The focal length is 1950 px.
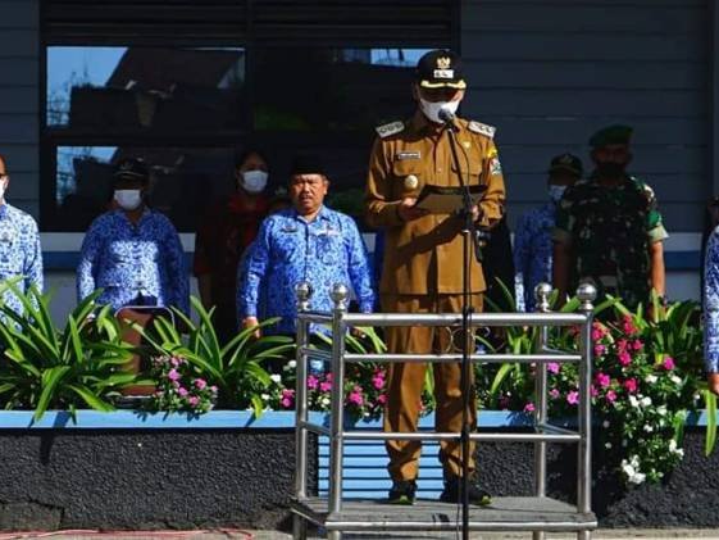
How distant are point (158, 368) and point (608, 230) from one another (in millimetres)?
2906

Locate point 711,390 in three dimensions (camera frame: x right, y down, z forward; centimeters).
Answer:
(164, 56, 906)

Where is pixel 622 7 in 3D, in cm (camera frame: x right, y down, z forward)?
(202, -202, 1498)

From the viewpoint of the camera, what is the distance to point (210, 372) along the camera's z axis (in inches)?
413

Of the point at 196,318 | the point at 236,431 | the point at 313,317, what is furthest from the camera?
the point at 196,318

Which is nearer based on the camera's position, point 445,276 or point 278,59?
point 445,276

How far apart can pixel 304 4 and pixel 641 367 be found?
5.39 m

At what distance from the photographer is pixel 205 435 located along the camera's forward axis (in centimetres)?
1034

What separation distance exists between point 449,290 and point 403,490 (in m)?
0.96

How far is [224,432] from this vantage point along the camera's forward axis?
10355 millimetres

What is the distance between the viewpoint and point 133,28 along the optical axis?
48.1ft

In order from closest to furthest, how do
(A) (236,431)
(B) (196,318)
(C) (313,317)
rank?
(C) (313,317), (A) (236,431), (B) (196,318)

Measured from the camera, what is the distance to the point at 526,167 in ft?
48.5

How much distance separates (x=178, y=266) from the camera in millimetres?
11712

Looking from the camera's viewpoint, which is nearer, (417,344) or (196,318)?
(417,344)

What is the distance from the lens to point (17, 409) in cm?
1046

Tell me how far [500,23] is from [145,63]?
2709 mm

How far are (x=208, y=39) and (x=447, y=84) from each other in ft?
21.0

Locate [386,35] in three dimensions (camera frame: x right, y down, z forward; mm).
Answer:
(205, -1789, 14877)

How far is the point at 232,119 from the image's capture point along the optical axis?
48.6 feet

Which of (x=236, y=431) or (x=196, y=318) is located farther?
(x=196, y=318)

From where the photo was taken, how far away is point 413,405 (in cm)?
863

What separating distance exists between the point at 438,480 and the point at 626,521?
1053 mm
